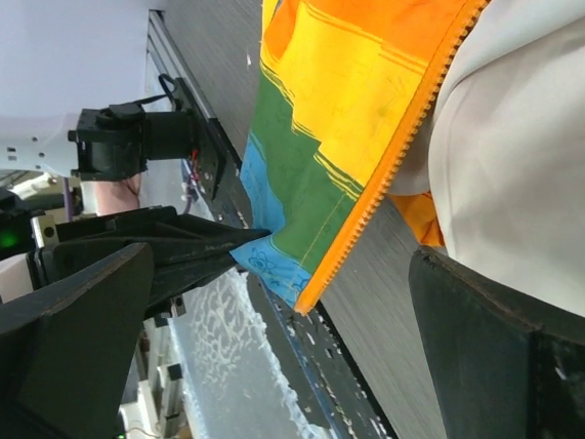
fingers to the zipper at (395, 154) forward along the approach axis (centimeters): 5.0
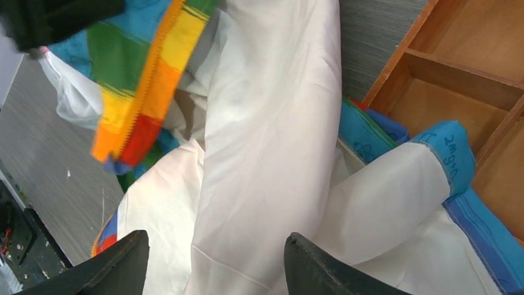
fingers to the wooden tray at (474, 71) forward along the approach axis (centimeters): 13.2
